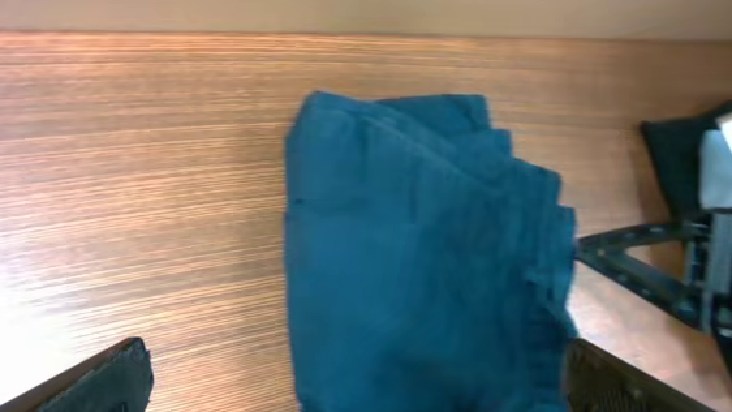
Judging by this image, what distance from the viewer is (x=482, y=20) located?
457mm

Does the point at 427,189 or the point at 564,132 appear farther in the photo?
the point at 564,132

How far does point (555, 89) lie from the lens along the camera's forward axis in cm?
48.6

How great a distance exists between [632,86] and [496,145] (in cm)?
26.9

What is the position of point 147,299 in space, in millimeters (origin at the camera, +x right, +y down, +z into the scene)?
(-159, 68, 303)

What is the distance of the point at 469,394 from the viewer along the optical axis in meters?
0.314

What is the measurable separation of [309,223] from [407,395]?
0.469 feet

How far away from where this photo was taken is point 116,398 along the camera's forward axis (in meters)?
0.081

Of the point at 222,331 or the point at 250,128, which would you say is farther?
the point at 250,128

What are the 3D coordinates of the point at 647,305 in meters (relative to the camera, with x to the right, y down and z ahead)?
(0.280, 0.099, 0.420)

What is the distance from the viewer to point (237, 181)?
0.350 metres

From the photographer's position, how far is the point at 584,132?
0.477 metres

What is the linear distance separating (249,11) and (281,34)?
0.041 meters

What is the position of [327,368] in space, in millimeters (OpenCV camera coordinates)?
(-27, 113, 292)

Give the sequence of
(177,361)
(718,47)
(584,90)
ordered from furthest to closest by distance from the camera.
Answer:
(718,47), (584,90), (177,361)

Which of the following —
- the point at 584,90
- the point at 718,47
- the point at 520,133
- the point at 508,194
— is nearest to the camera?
the point at 508,194

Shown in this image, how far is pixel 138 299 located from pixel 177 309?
0.028 meters

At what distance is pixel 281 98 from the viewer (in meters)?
0.387

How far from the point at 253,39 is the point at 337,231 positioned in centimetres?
21.5

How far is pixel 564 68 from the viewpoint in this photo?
19.77 inches

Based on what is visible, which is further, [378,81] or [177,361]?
[378,81]

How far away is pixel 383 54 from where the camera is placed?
0.436 m

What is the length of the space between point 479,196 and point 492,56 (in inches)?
8.44
